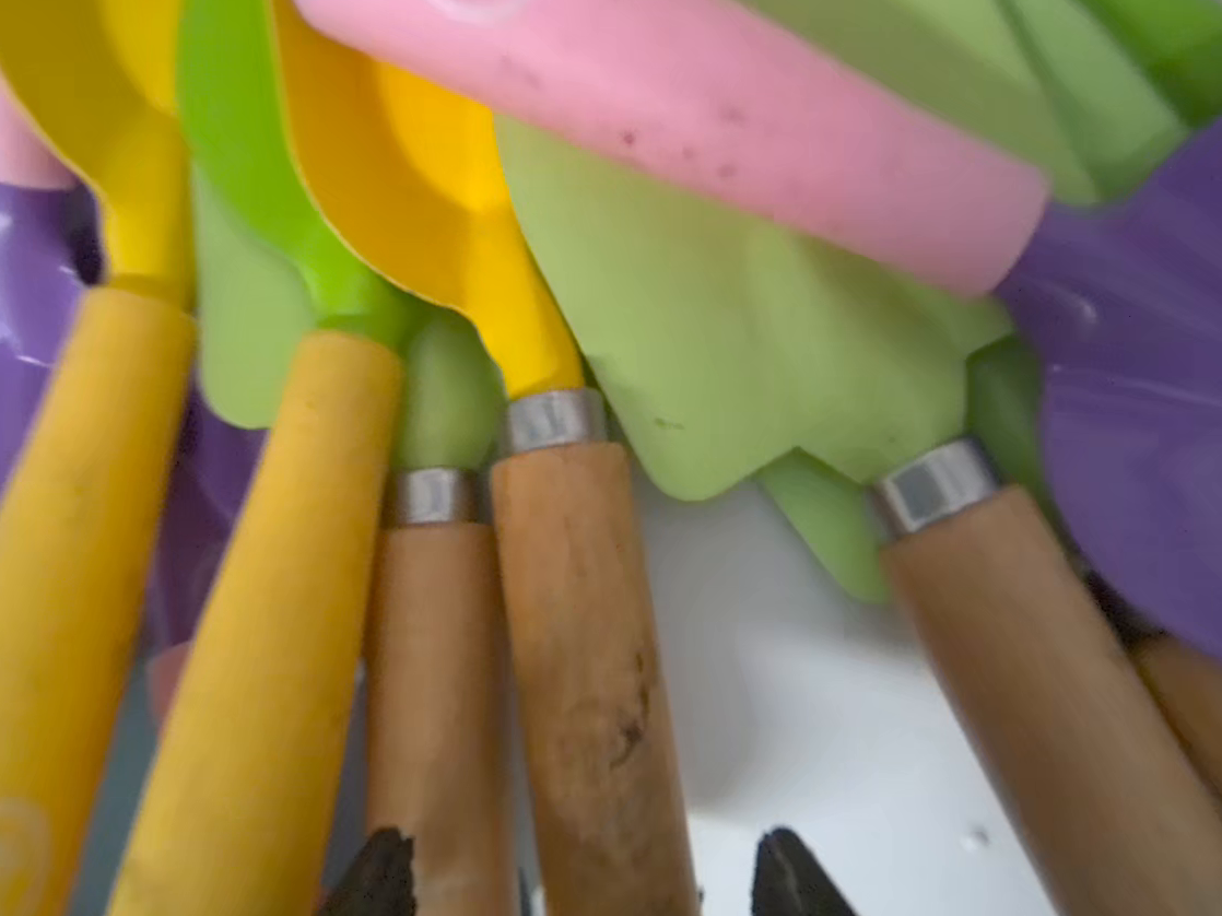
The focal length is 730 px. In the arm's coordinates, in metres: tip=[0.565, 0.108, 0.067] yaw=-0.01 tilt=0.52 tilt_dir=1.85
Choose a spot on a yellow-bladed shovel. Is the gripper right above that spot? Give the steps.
Yellow-bladed shovel: pixel (583, 647)
Going straight down, the gripper lands at: (599, 862)
Gap right in the picture ≈ -0.002 m
Gap up in the picture ≈ 0.026 m
Picture right, in the arm's axes = (cos(yaw), sin(yaw)) = (cos(-0.01), sin(-0.01)) = (1.000, -0.010)
Picture up, in the arm's axes = (-sin(yaw), cos(yaw)) = (0.010, 1.000)
Move = gap right * picture right + gap up * picture up = -0.002 * (1.000, -0.010) + 0.026 * (0.010, 1.000) = (-0.002, 0.026) m
Goal = tip + move = (0.565, 0.108) + (-0.002, 0.026) = (0.563, 0.134) m
Length of the move = sqrt((-0.002)^2 + 0.026^2) = 0.026 m
Lined up (within 0.02 m)? 0.026 >= 0.02, so no
